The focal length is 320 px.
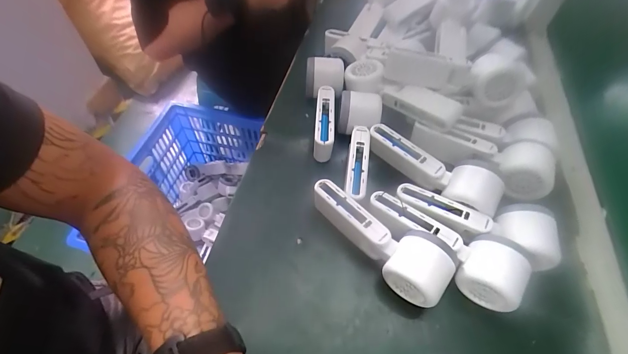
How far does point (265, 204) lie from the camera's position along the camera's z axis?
38.5 centimetres

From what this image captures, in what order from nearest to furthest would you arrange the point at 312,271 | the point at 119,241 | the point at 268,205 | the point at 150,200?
the point at 119,241
the point at 150,200
the point at 312,271
the point at 268,205

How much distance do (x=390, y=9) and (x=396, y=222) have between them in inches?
14.78

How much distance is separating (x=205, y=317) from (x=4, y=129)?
203mm

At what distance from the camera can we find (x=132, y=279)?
270mm

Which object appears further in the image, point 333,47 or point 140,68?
point 140,68

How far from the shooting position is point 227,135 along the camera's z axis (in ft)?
3.044

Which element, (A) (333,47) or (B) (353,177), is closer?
(B) (353,177)

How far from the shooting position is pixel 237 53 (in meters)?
0.622

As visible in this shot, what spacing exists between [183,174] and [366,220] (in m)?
0.805

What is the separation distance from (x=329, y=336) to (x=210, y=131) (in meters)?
0.753

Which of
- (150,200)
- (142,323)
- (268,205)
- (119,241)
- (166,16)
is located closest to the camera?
(142,323)

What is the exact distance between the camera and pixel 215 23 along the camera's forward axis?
1.798ft

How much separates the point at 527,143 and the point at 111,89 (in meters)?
1.414

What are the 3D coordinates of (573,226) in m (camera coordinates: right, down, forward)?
(0.292, 0.056, 0.364)

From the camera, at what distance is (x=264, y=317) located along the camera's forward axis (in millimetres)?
324

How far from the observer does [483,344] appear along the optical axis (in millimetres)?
307

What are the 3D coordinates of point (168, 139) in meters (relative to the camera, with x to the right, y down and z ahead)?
(-0.425, -0.111, 0.942)

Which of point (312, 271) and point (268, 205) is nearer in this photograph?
point (312, 271)

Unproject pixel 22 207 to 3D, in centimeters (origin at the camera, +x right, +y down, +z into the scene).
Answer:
(-24.2, 2.6, 26.8)

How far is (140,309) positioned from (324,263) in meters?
0.177

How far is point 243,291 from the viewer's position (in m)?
0.336

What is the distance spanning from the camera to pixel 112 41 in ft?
4.158
